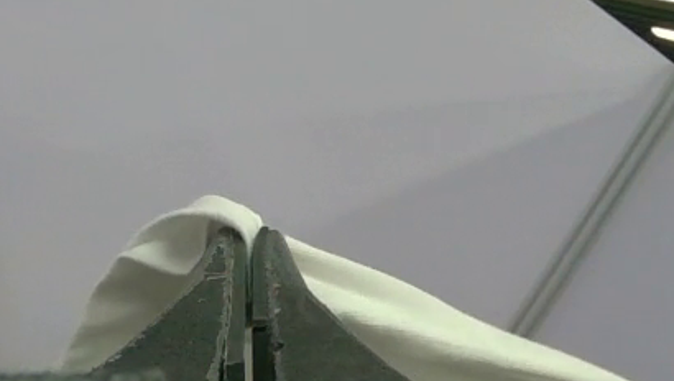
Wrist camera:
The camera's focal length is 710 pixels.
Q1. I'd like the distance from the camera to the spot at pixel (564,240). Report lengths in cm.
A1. 119.6 cm.

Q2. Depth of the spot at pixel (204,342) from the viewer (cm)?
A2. 8.5 cm.

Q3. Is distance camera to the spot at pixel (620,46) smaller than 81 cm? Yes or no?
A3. No.

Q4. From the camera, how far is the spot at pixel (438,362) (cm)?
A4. 19.0 cm.

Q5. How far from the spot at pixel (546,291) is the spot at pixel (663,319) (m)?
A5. 0.173 m.

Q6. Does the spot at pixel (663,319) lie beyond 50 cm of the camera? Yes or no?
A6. Yes.

